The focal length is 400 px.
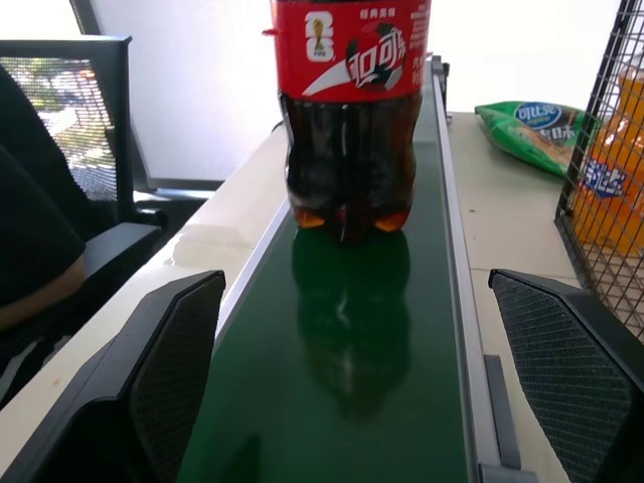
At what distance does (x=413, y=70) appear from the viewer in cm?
15.6

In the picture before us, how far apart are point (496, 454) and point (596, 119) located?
260 mm

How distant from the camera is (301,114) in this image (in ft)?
0.544

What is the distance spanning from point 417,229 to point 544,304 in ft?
0.390

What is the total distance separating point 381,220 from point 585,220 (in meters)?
0.194

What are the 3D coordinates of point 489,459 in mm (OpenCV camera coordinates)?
(43, 55, 99)

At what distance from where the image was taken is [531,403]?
8.4 cm

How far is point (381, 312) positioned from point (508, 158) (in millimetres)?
367

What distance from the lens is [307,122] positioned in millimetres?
166

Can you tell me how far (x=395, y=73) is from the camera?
0.152 m

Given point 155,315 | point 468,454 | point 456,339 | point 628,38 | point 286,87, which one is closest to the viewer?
point 155,315

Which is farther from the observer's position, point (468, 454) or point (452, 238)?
point (452, 238)

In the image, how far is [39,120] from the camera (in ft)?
1.819

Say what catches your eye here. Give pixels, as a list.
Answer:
- cola bottle (347, 121)

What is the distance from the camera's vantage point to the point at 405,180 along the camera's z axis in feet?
0.589

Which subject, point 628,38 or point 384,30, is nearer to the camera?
point 384,30

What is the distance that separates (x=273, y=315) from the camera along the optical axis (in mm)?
149

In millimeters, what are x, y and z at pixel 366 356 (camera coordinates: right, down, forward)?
(15, 37, 131)
